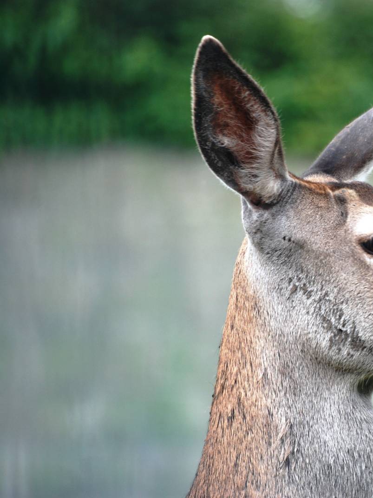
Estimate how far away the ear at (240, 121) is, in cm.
751.0
